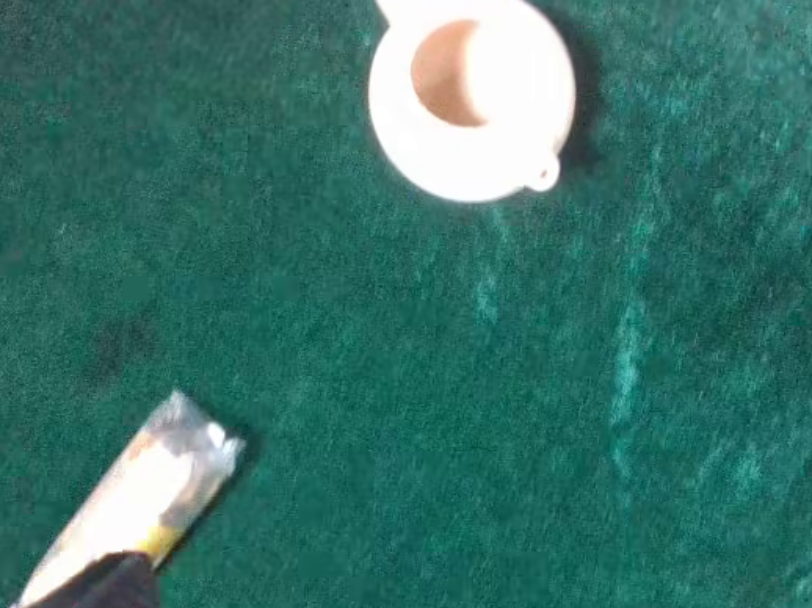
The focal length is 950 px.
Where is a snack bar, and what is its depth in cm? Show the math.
Location: (127, 499)
Opposite edges: (87, 498), (165, 558)
Apparent size = sqrt((165 - 87)^2 + (558 - 498)^2) = 98 px
Real size ≈ 4.2 cm
Depth = focal length * real size / apparent size = 950 * 4.2 / 98 = 40.7 cm
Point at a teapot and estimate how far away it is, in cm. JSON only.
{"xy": [471, 94], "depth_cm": 40.2}
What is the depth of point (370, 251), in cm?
41.7
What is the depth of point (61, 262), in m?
0.419
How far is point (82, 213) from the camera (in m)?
0.422
